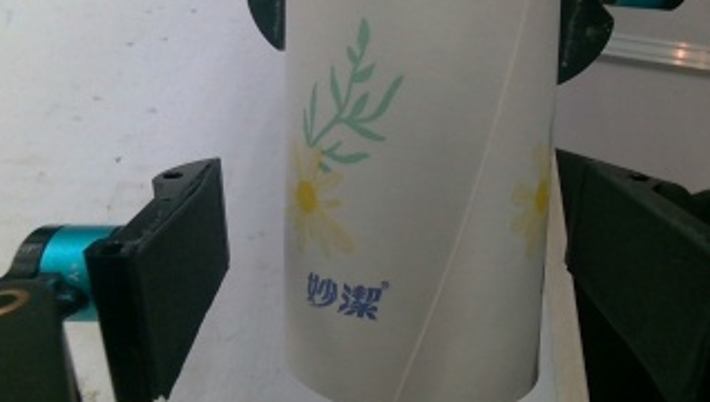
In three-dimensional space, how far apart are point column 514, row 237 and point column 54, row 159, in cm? 23.5 cm
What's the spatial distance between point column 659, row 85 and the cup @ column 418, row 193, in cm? 128.5 cm
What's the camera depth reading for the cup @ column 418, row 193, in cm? 6.5 cm
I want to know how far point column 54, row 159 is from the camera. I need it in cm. 23.2 cm
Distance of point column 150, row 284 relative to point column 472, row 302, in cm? 5.0 cm
